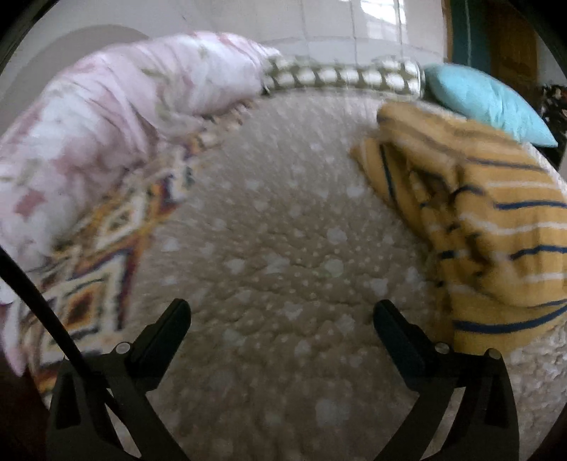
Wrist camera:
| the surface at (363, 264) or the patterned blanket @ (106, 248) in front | surface at (363, 264) |
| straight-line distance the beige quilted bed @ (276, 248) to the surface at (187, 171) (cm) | 18 |
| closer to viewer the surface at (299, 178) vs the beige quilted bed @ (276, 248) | beige quilted bed @ (276, 248) |
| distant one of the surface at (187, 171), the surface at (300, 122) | surface at (300, 122) |
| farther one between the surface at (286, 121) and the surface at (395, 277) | surface at (286, 121) |
